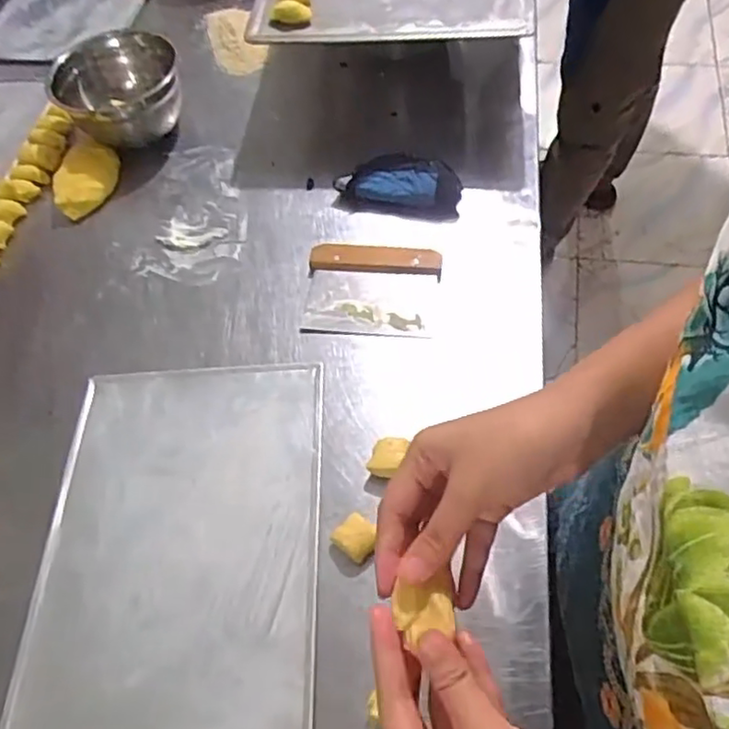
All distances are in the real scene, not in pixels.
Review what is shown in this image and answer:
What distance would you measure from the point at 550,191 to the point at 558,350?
386 millimetres

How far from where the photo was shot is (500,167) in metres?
0.78

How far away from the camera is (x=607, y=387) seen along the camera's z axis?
328 mm

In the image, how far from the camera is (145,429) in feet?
2.09

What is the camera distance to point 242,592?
0.55 metres

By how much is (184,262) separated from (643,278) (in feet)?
4.02

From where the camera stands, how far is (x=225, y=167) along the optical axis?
0.82 m

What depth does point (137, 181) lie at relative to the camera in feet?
2.71

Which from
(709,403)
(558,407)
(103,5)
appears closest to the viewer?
(709,403)

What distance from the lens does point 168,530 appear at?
580 mm

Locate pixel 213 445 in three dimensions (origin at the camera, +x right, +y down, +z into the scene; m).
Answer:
(-0.150, 0.080, 0.626)

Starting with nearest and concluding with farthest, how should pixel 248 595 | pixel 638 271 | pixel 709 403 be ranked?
pixel 709 403
pixel 248 595
pixel 638 271

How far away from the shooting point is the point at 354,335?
677mm

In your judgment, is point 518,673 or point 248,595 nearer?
point 518,673

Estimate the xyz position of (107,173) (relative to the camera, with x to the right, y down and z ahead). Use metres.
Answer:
(-0.326, -0.242, 0.803)

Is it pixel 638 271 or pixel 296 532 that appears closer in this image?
pixel 296 532

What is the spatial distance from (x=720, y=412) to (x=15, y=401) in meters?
0.69

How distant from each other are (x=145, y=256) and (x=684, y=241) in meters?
1.33

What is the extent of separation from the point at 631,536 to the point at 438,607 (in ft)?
0.35

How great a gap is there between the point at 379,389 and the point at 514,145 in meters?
0.38

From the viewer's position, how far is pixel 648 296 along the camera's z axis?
1570 millimetres

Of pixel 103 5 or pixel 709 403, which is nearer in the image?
pixel 709 403

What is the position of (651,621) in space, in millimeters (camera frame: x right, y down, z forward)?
(104, 93, 229)
